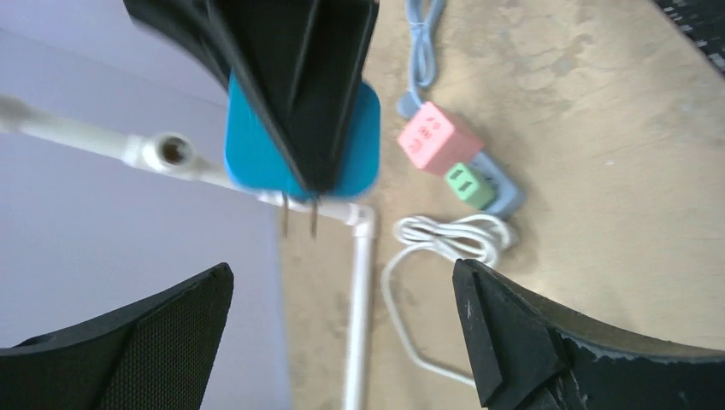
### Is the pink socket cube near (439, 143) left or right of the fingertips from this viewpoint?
right

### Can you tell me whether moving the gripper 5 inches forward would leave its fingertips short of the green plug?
yes

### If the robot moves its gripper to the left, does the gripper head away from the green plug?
yes

